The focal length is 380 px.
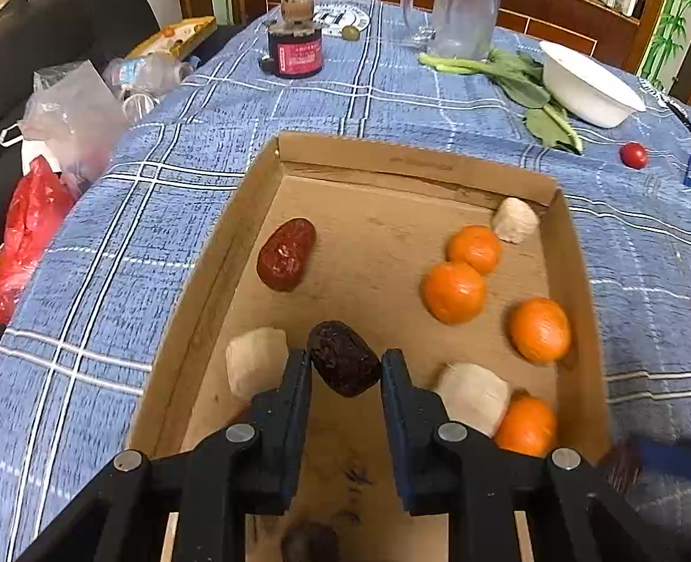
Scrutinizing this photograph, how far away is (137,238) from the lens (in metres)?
0.23

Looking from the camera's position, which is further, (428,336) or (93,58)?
(93,58)

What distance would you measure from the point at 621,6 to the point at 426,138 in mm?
891

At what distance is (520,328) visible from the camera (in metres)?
0.18

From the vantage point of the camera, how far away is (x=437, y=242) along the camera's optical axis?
237mm

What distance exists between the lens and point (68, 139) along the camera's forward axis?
489 mm

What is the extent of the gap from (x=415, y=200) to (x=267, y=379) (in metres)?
0.16

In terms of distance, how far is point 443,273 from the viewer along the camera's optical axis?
18.9 centimetres

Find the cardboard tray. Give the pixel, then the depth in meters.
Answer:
[397, 162], 0.241 meters

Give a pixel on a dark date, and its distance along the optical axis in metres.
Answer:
(344, 357), 0.117 metres

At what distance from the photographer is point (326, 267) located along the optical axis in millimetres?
223

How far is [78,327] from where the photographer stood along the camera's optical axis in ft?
0.62

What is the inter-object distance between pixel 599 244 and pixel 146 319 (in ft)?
1.06

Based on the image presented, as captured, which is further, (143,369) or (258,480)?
(143,369)

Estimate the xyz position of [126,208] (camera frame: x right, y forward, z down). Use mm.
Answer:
(-162, 240, -52)

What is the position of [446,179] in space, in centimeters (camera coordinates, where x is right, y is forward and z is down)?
(6.9, 24.3, -6.9)

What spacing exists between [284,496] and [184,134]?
0.972 feet

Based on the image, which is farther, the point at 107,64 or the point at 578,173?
the point at 107,64

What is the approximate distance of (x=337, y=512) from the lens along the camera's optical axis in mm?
149
